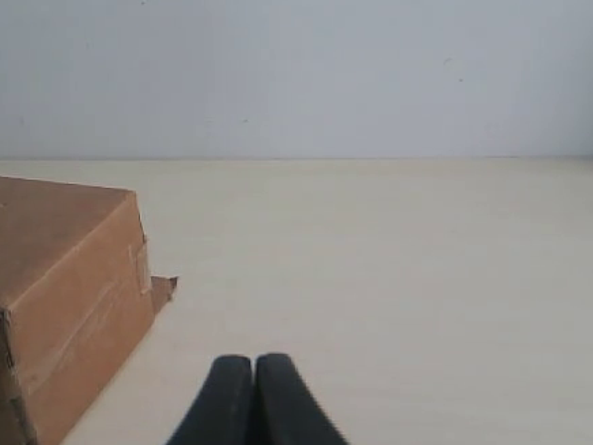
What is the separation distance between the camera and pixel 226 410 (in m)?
0.094

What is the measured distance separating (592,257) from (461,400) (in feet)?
0.674

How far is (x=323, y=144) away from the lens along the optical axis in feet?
2.386

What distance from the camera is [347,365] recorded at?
0.441 m

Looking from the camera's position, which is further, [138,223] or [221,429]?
[138,223]

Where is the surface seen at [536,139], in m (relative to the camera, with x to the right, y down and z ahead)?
(0.242, -0.084, 0.704)

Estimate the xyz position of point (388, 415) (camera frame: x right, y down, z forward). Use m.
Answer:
(0.053, 0.114, 0.402)

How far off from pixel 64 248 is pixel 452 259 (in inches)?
12.39

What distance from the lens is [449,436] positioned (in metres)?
0.389

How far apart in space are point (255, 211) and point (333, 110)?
152 millimetres

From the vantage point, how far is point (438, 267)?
0.541 m

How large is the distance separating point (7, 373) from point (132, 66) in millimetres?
441

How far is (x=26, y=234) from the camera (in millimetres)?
376

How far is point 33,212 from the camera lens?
400 mm

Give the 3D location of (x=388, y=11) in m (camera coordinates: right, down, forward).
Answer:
(0.087, -0.201, 0.649)

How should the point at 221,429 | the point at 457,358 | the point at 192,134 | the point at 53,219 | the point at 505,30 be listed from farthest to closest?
the point at 192,134 > the point at 505,30 > the point at 457,358 > the point at 53,219 > the point at 221,429

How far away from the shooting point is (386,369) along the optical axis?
437 mm

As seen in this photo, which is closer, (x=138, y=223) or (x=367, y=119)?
(x=138, y=223)

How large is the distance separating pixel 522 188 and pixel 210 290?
32.5 centimetres

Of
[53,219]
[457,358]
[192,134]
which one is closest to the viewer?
[53,219]

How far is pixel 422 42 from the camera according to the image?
26.06 inches

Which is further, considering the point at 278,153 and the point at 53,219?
the point at 278,153

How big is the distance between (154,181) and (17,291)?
37.9cm
